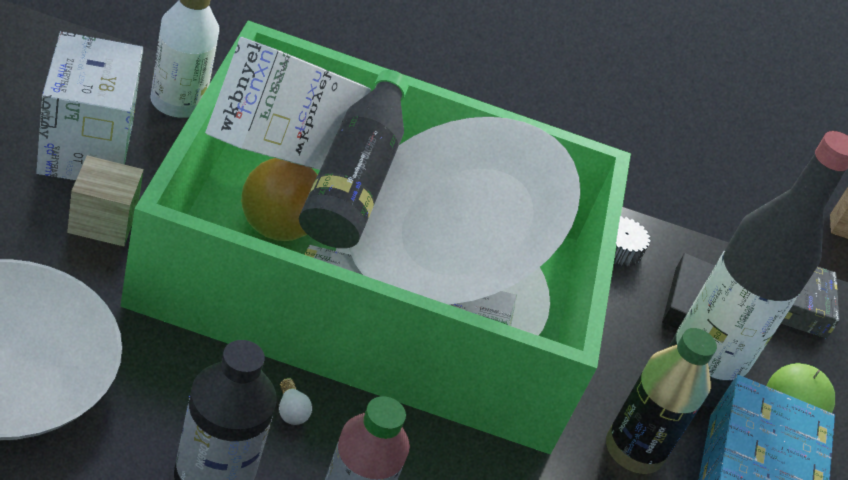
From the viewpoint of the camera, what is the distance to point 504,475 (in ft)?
3.69

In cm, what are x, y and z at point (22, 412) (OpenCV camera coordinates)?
(-31.9, 13.7, 104.1)

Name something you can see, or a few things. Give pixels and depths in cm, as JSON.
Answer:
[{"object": "box", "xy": [87, 104], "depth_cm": 118.2}, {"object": "bottle", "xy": [227, 417], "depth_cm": 95.6}]

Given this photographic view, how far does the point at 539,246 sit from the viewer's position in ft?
3.68

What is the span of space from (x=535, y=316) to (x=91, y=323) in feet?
1.35

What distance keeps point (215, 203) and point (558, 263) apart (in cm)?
35.0

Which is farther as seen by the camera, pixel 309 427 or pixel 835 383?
pixel 835 383

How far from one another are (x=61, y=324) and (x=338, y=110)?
308 millimetres

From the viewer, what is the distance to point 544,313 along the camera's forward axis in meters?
1.24

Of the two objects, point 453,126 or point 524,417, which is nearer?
point 524,417

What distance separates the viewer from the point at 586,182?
1.32 m

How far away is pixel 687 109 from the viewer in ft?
10.61

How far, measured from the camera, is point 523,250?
3.716 ft

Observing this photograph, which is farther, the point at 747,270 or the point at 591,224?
the point at 591,224

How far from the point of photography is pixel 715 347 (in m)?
1.09

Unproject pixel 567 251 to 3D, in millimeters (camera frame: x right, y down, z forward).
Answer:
(148, 12, 1350)

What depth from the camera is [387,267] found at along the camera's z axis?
1155 mm

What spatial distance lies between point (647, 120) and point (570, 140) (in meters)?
1.92
